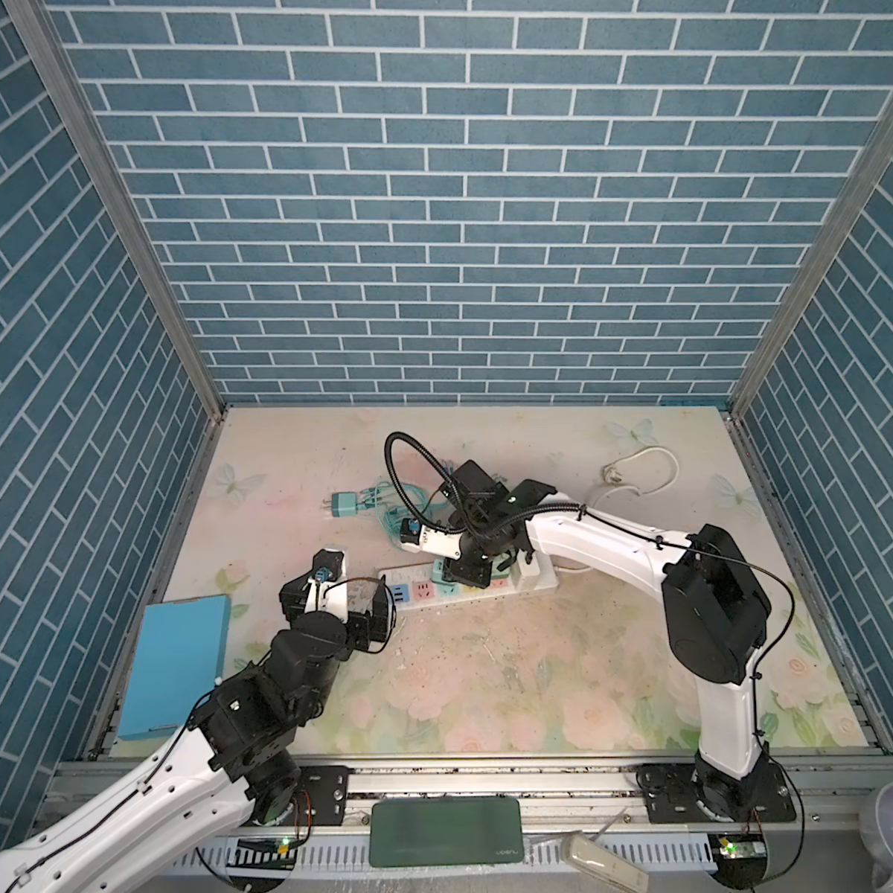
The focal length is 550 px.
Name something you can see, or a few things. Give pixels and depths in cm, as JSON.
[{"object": "blue sheet at left", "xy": [178, 655], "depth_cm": 85.0}]
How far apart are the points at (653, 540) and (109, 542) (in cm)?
83.7
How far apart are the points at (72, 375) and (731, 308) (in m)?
1.160
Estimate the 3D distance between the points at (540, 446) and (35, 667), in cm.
91.9
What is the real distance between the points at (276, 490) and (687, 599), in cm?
82.6
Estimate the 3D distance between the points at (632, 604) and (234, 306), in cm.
93.4
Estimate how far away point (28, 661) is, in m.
0.716
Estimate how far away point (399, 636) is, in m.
0.904
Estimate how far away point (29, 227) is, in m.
0.736
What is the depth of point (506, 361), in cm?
118.6
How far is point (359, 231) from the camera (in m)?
0.961
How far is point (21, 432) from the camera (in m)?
0.708
